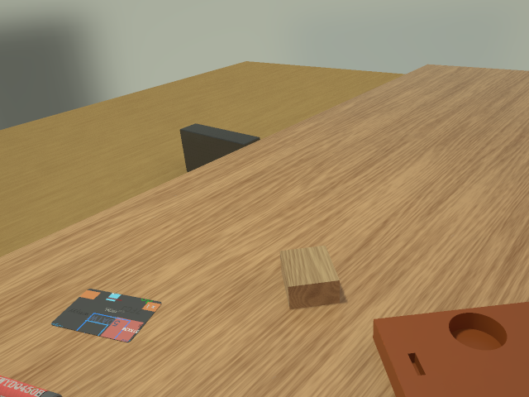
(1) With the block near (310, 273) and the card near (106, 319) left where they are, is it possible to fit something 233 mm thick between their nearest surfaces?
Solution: No
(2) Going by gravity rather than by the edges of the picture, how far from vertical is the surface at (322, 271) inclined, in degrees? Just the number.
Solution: 90
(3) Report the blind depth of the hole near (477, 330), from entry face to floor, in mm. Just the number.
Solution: 16
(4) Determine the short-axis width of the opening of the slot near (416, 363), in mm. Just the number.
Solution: 5
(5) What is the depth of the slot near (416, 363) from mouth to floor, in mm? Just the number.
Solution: 9
